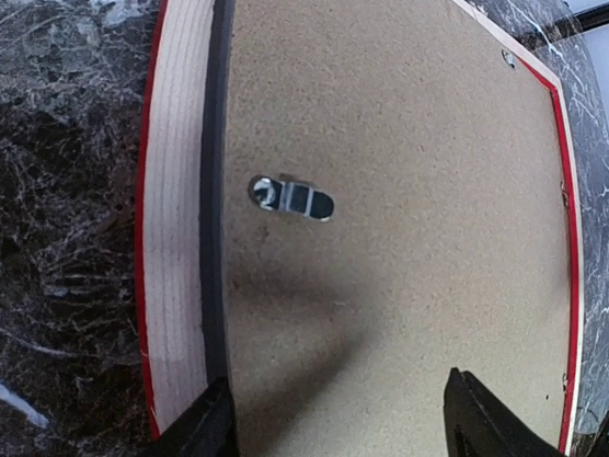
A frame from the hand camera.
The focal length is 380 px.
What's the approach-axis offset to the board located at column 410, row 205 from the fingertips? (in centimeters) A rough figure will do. Around 8 centimeters to go.
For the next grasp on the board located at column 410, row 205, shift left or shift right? I'm going with right.
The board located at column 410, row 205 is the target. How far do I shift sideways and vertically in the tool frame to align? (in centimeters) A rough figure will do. It's 3 centimeters right and 2 centimeters up.
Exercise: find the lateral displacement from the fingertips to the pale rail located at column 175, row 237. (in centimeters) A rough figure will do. Maybe 5 centimeters left.
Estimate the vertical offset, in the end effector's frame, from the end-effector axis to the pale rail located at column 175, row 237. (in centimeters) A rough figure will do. Move the gripper 4 centimeters up.
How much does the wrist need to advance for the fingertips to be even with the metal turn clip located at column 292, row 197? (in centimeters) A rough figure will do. 4 centimeters more.
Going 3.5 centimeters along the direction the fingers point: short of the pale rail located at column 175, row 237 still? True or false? False.
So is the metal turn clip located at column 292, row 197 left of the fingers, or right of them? I'd say left.
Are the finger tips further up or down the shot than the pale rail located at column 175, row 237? In the shot, the finger tips appear further down.
